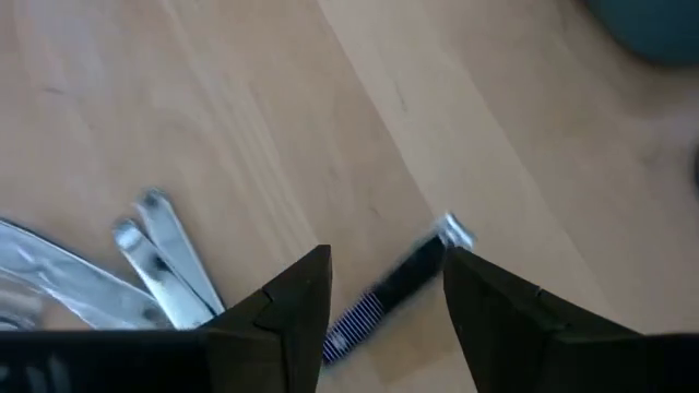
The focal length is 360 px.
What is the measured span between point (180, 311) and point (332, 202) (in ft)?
0.235

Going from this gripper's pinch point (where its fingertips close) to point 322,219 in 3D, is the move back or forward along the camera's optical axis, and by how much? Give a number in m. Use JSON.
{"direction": "forward", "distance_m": 0.038}

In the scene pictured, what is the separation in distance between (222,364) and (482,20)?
0.191 meters

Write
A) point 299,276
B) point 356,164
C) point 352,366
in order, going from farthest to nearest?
point 356,164 → point 352,366 → point 299,276

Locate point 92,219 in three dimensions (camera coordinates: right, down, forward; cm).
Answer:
(-10.9, 0.9, 14.7)

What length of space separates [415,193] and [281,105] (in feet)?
0.239

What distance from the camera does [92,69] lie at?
16.6cm

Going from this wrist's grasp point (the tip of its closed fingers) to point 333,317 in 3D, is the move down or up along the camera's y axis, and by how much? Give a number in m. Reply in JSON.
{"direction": "down", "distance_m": 0.028}

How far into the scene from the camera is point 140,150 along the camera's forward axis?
0.155 metres

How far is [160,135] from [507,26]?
0.569ft

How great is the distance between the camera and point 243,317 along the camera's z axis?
0.206 ft

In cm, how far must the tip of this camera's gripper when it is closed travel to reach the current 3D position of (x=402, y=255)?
3.7

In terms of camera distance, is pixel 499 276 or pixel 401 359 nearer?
pixel 499 276

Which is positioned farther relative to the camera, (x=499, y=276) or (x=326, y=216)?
(x=326, y=216)

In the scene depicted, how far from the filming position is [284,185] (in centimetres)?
15.2

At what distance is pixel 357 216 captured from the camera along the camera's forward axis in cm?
14.8

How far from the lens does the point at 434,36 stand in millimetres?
172

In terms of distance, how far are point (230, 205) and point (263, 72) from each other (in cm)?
6.5

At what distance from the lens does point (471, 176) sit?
153 mm

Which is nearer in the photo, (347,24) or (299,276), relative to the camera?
(299,276)

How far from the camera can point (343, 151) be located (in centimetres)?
15.6

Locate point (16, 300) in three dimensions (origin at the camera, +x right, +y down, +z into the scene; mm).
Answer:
(-130, 40, 136)

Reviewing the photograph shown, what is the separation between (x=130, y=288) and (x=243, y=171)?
0.205 feet

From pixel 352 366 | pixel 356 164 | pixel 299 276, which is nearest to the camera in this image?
pixel 299 276

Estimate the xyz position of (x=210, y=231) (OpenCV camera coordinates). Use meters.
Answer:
(-0.059, 0.014, 0.146)

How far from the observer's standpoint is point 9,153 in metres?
0.155

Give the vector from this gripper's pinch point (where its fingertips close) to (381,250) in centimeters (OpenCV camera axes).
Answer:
(0.2, 0.3, 3.5)
